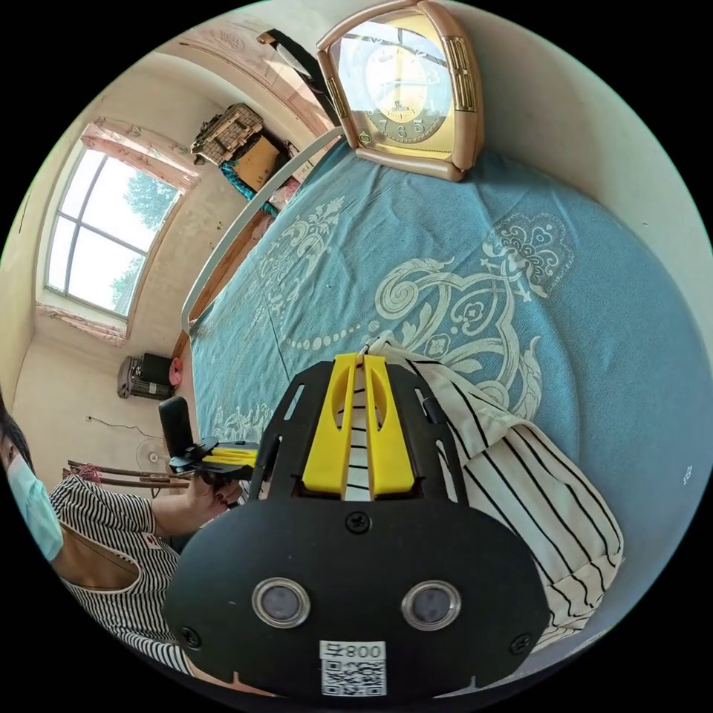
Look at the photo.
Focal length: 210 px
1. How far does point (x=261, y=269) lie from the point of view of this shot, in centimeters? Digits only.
64.0
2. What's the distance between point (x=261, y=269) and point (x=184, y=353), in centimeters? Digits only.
466.7
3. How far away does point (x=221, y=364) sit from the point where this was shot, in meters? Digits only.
0.647
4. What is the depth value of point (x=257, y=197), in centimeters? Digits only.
58.7
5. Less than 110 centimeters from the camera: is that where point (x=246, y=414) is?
Yes
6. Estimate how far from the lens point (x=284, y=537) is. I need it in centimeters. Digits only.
4.1
